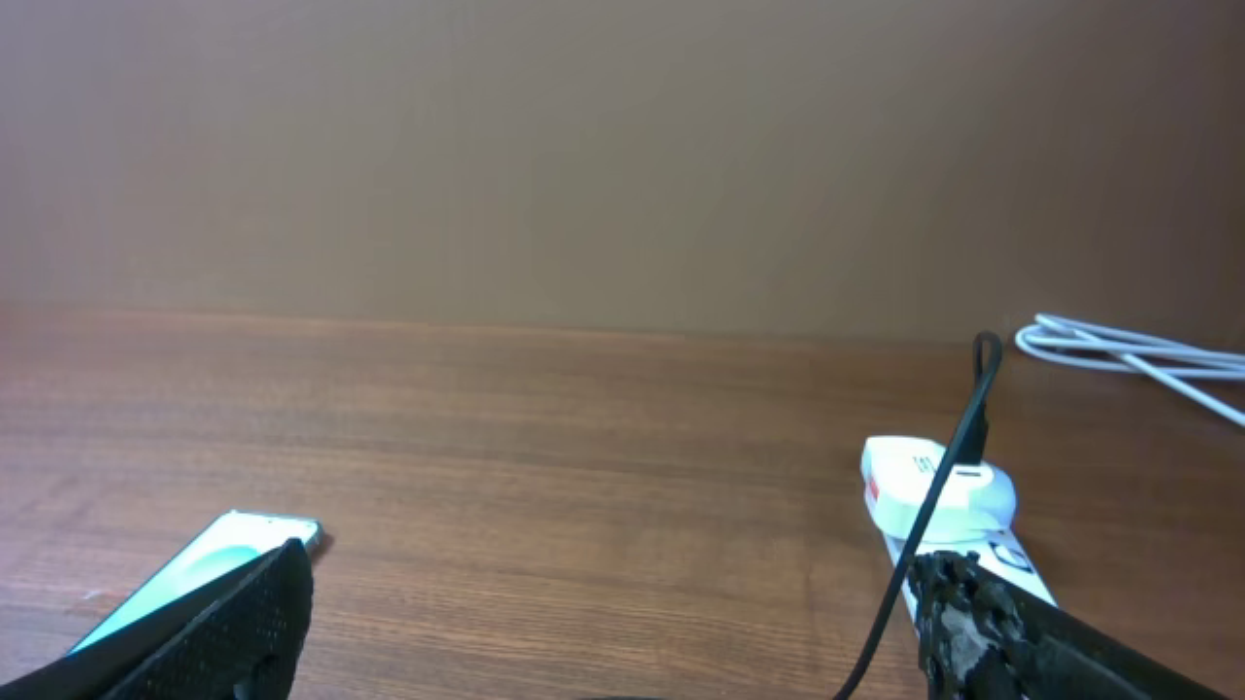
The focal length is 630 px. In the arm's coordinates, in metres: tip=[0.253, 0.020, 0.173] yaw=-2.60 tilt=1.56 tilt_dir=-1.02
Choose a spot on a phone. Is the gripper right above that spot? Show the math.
Phone: at (240, 535)
Where the gripper would land: below the image
Gap right in the image ≈ -0.218 m
Gap up in the image ≈ 0.206 m
Image right, in the arm's axes = (cos(yaw), sin(yaw)) = (cos(-2.60), sin(-2.60)) = (-0.857, -0.516)
Image up, in the arm's axes = (-sin(yaw), cos(yaw)) = (0.516, -0.857)
Move = gap right · image right + gap up · image up = -0.218 · (-0.857, -0.516) + 0.206 · (0.516, -0.857) = (0.293, -0.064) m
Goal = tip + move = (0.253, 0.020) + (0.293, -0.064) = (0.546, -0.044) m
Distance to move = √(0.293² + (-0.064)²) = 0.300 m
Lined up (within 0.02 m)? 0.300 ≥ 0.02, so no
